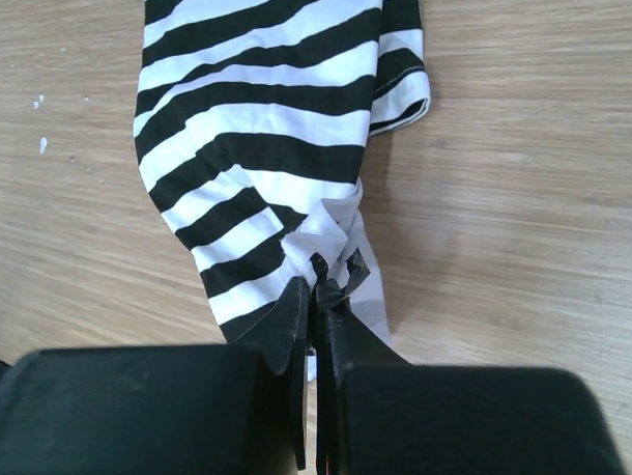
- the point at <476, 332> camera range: 22 cm
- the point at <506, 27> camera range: 21 cm
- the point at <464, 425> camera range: 3 cm
